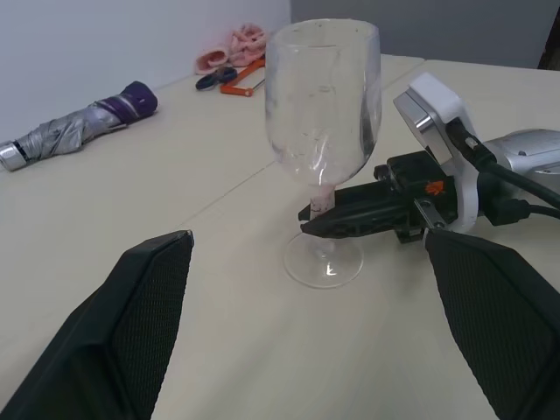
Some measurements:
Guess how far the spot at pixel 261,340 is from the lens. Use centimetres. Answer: 23.6 cm
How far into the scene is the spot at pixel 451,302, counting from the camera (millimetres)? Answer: 89 mm
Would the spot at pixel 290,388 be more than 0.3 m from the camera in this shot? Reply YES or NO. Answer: NO
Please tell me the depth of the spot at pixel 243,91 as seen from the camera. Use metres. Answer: 0.610 m
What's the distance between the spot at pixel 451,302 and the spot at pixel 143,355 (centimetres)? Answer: 7.5 cm
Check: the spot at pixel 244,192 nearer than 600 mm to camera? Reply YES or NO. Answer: YES
